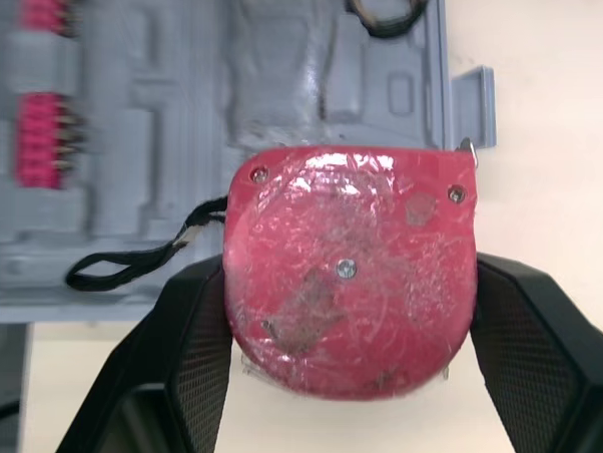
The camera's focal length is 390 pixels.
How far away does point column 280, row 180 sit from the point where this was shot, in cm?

about 8.9 centimeters

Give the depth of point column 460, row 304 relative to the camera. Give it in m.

about 0.083 meters

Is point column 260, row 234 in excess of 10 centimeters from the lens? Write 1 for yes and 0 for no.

0

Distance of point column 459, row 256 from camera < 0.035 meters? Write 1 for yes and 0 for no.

0

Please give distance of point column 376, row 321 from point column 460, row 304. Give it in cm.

about 1.8 centimeters

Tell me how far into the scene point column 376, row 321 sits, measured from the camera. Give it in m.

about 0.082 meters

